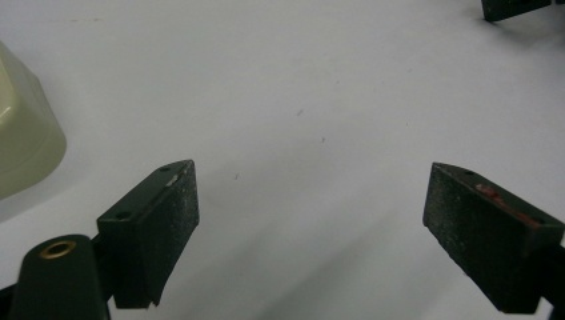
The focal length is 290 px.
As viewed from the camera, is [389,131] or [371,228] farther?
[389,131]

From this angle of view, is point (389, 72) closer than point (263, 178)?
No

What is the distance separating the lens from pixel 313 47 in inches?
7.82

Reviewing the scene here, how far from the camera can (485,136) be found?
17.2 centimetres

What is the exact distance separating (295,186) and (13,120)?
0.395ft

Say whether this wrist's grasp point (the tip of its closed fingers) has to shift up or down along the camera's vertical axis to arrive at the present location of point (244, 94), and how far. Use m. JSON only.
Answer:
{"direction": "up", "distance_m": 0.047}

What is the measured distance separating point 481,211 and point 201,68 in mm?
162

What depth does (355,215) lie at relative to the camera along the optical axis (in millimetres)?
138

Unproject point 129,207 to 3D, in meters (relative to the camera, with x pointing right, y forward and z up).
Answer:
(-0.036, 0.068, -0.011)

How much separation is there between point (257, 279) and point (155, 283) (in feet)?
0.190

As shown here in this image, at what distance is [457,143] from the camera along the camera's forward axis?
167mm

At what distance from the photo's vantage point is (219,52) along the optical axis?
0.615ft

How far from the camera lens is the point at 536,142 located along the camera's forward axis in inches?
6.85

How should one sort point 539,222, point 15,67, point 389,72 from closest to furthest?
point 539,222 < point 15,67 < point 389,72

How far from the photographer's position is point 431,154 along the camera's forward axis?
16.2cm

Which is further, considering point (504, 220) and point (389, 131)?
point (389, 131)

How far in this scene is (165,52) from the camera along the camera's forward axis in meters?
0.183

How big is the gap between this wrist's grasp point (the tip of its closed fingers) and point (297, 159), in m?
0.039

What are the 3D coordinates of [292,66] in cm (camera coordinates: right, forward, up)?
(0.6, 18.7, 6.1)

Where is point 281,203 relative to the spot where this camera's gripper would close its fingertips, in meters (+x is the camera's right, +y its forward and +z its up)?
(-0.010, 0.025, -0.013)

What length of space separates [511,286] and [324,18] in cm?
20.5

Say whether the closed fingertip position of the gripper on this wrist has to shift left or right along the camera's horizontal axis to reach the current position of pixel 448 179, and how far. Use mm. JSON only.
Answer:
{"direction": "right", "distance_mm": 38}

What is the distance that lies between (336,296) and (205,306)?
5.3 centimetres

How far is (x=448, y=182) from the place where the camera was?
0.082m

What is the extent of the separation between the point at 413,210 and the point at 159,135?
0.443 feet

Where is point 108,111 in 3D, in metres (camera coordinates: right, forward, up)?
(-0.095, 0.156, 0.027)

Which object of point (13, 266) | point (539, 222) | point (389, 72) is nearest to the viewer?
point (539, 222)
